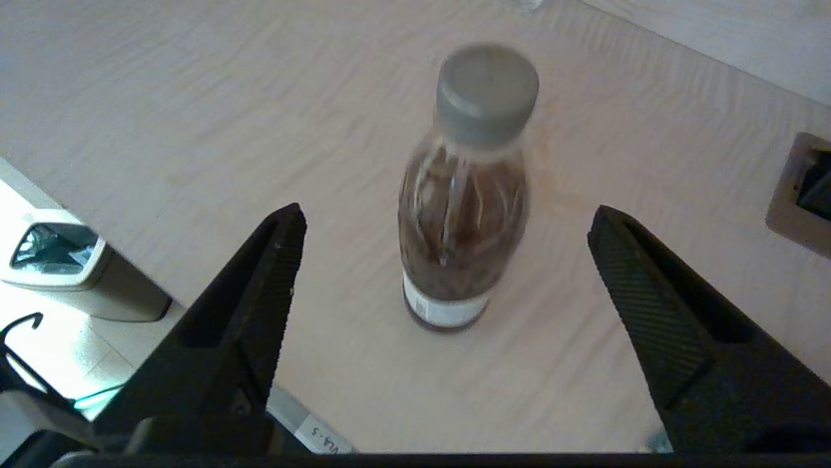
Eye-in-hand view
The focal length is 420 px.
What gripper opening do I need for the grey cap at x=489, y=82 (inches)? 1.2
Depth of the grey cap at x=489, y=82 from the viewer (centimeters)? 12.7
